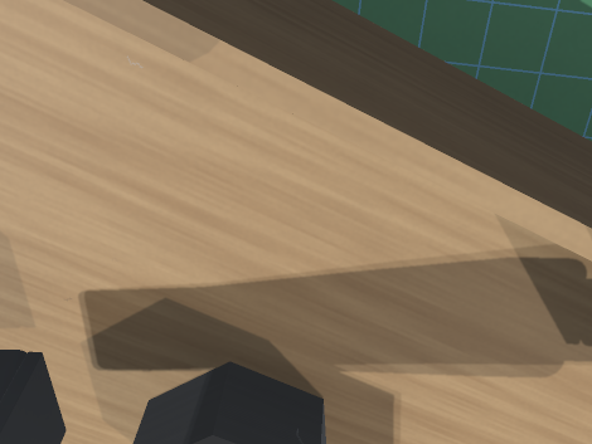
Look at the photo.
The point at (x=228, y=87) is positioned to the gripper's left.
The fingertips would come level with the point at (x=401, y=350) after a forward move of 1.2 centimeters.
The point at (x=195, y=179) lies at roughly 10.3 centimeters from the camera.
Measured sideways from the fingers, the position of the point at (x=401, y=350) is 1.1 centimeters right.
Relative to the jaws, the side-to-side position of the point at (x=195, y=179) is 2.1 centimeters left.
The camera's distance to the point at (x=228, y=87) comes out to 9.5 centimeters.
